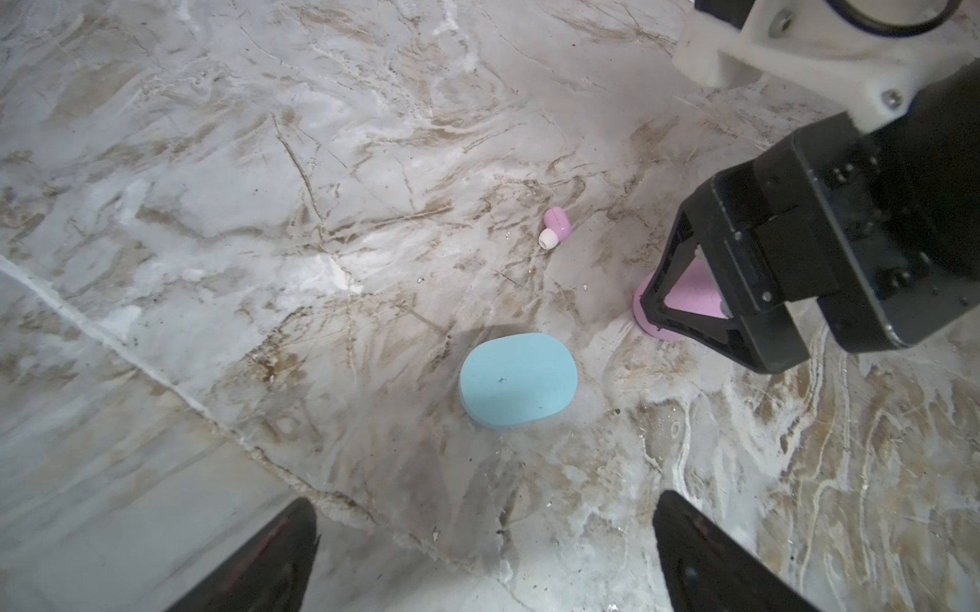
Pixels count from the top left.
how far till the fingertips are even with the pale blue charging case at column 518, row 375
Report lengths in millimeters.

Approximately 76 mm.

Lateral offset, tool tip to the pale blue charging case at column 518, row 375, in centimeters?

My estimate is 1.9 cm right.

